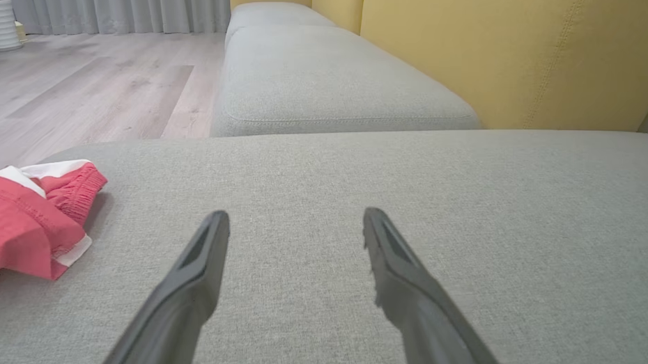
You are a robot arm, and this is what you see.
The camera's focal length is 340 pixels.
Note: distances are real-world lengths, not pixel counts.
Straight-line distance, the point at column 497, row 5 to the point at column 499, row 298?
Answer: 28.8 inches
Distance of the point at column 497, row 5 from the lens?
Answer: 29.9 inches
Pick the farther one: the point at column 569, row 63 or the point at column 499, row 298.
Answer: The point at column 569, row 63
